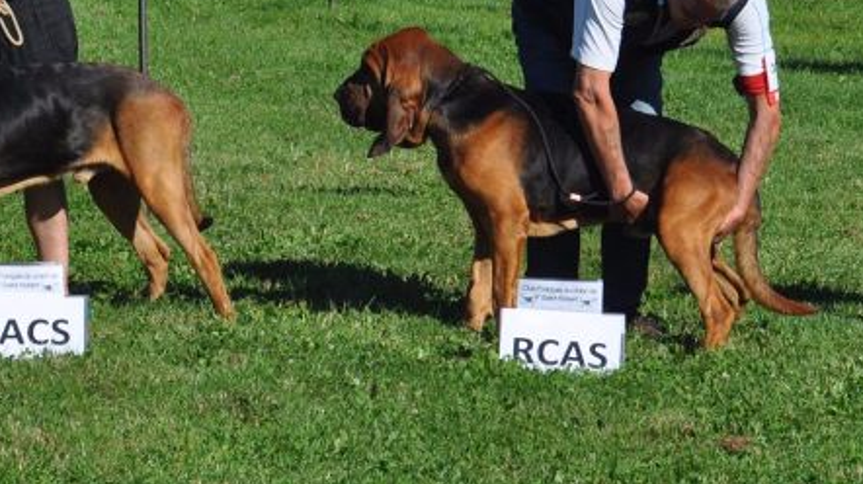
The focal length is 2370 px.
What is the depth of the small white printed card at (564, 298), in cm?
664.8
